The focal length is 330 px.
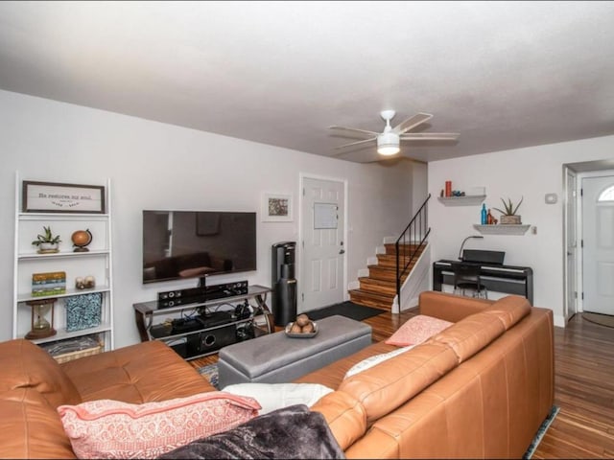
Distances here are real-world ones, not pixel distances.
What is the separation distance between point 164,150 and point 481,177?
14.8 ft

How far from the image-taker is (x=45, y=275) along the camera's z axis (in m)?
2.78

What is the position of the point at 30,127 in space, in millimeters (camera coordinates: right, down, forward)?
(-2350, -867, 2789)

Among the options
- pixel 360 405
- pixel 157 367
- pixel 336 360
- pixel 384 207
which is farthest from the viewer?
pixel 384 207

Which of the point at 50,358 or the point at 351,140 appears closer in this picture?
the point at 50,358

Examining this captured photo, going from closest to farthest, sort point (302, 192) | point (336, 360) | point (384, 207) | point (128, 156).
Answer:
1. point (336, 360)
2. point (128, 156)
3. point (302, 192)
4. point (384, 207)

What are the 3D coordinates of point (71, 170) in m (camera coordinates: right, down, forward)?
(-2.14, -0.54, 2.98)

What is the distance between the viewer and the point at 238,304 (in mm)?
4086

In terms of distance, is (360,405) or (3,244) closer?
(360,405)

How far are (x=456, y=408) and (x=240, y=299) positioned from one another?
291 cm

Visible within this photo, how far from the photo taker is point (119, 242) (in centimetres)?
326

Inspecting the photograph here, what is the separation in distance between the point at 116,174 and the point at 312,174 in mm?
2628

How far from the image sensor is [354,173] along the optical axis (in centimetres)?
562

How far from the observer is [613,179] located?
15.3ft

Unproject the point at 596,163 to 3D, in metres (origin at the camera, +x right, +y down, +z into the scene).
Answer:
(3.79, -0.87, 4.31)

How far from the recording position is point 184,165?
145 inches

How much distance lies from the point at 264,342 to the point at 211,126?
7.90 ft

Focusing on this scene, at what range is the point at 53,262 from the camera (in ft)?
9.59

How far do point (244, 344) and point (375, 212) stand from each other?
13.7 feet

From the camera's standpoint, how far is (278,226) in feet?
15.1

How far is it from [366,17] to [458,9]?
1.45 feet

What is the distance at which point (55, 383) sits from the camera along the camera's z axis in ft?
5.06
